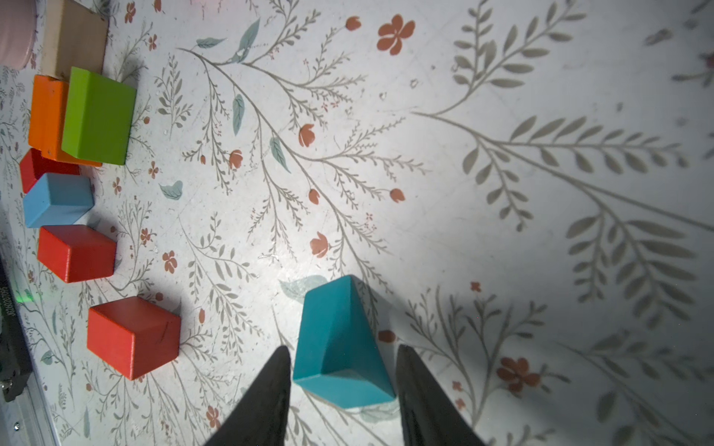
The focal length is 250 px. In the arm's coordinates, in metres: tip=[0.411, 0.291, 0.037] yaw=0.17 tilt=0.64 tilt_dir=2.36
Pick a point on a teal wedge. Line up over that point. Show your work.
Teal wedge: pixel (340, 339)
Spot straight below the gripper: (351, 356)
Gap right in the image ≈ -0.005 m
Gap up in the image ≈ 0.004 m
Image right, in the arm's axes = (cos(yaw), sin(yaw)) = (cos(0.17), sin(0.17)) = (0.986, 0.169)
Image up, in the arm's axes = (-sin(yaw), cos(yaw)) = (-0.169, 0.986)
Move = gap right × image right + gap up × image up = -0.005 × (0.986, 0.169) + 0.004 × (-0.169, 0.986) = (-0.006, 0.003) m
Goal = tip + move = (0.411, 0.291) + (-0.006, 0.003) = (0.405, 0.294) m
Distance to move = √((-0.006)² + 0.003²) = 0.007 m
Already lined up (within 0.02 m)? 0.007 < 0.02, so yes
